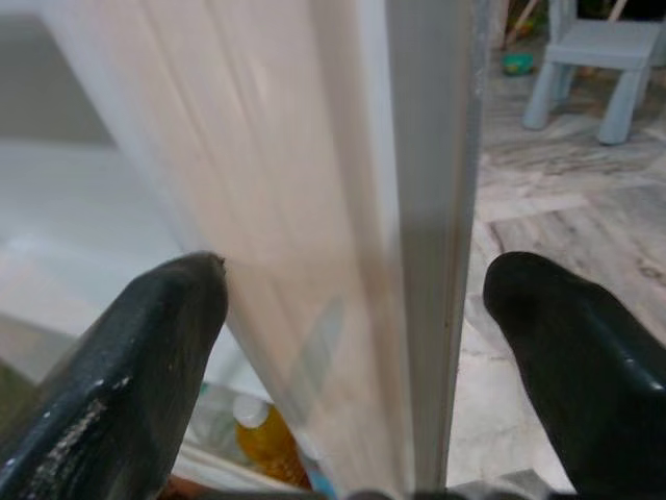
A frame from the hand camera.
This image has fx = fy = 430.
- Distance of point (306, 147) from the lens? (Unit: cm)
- Around 12.5 cm.
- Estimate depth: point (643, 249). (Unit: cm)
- The depth is 104.8 cm.
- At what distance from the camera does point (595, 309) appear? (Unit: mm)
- 69 mm.
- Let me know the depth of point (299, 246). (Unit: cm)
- The depth is 14.4 cm.
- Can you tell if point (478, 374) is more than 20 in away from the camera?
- yes
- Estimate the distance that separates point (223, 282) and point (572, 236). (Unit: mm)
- Roughly 1185 mm.
